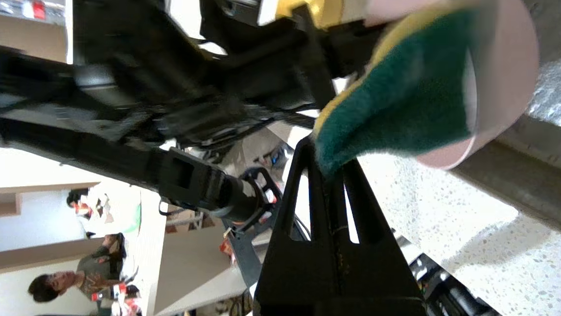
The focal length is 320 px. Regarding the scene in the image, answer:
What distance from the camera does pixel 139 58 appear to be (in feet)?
0.68

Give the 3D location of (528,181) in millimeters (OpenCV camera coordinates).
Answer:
(280, 26, 340)

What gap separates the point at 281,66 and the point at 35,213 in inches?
212.50

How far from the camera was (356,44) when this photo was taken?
8.94 inches

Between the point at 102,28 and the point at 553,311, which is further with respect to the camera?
the point at 553,311

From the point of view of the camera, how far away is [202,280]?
72.58 inches

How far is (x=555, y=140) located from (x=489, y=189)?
0.673 feet

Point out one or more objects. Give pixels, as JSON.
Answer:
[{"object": "sponge", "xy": [409, 105]}, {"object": "bowl", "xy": [507, 56]}]

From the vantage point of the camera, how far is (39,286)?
2376 millimetres

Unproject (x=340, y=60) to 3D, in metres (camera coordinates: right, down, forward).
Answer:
(0.045, -0.073, 0.235)

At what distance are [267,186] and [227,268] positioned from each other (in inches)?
58.81

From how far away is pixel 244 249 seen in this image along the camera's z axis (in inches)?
25.48

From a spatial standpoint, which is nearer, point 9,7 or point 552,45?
point 552,45

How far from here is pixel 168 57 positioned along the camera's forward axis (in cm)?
21.5

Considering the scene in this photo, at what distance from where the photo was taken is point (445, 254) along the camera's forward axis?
334 millimetres

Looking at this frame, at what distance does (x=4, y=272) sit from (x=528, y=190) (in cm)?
381.8

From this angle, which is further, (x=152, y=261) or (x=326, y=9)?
(x=152, y=261)

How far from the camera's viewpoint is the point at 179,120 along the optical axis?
25.1cm
